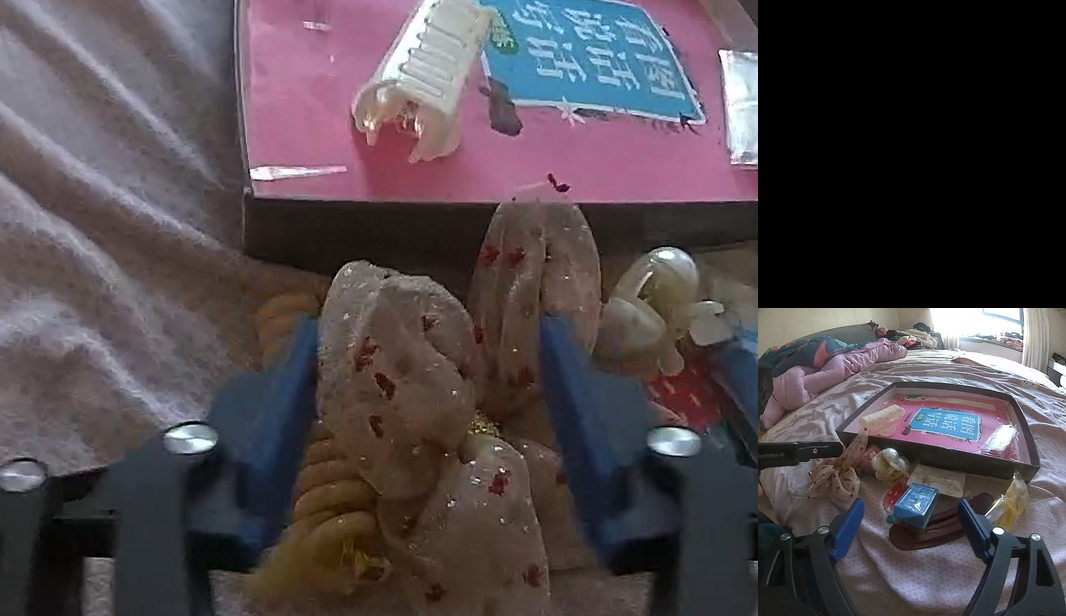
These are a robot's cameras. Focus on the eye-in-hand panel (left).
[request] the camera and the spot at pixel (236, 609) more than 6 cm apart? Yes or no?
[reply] yes
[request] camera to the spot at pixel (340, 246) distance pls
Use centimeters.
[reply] 15.2 cm
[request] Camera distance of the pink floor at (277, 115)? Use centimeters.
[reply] 18.5 cm
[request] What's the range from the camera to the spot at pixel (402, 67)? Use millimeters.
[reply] 156 mm
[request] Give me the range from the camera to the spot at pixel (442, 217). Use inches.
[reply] 5.7 in
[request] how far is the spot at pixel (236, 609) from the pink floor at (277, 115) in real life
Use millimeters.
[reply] 148 mm
